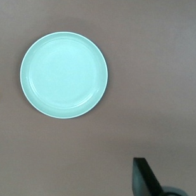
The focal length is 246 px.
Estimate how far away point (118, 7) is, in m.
0.568
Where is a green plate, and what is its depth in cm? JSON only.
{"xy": [64, 75], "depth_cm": 57.8}
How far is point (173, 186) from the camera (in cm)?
62.0
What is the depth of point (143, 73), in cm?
58.7
